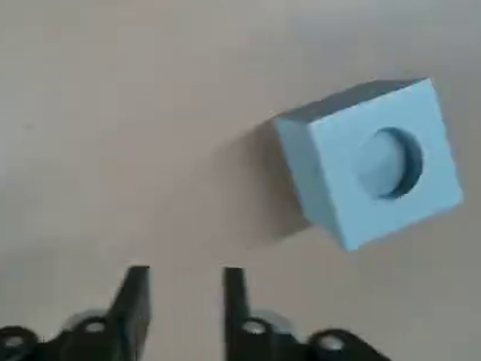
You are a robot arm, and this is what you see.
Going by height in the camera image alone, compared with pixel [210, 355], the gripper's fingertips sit higher.
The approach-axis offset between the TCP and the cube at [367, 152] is 16.1 cm.
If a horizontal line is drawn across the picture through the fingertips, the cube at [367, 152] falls above it.
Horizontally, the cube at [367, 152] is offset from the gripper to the right.
